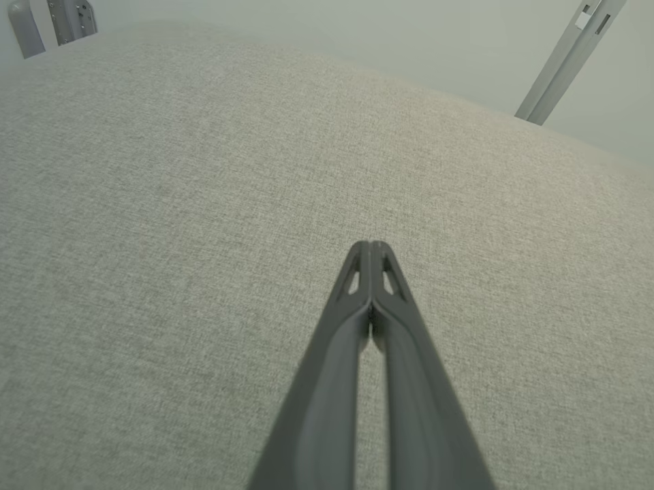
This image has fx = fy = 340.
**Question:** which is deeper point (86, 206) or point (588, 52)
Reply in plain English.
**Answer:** It would be point (588, 52).

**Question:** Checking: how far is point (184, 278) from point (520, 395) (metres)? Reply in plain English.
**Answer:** approx 0.173 m

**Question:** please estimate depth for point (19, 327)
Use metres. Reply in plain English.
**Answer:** I'd estimate 0.141 m.

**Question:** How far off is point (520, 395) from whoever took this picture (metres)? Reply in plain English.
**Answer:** The depth is 0.156 m.

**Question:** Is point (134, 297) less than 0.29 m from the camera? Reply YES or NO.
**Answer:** YES.

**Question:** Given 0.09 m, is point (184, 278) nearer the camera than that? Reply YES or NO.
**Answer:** NO.

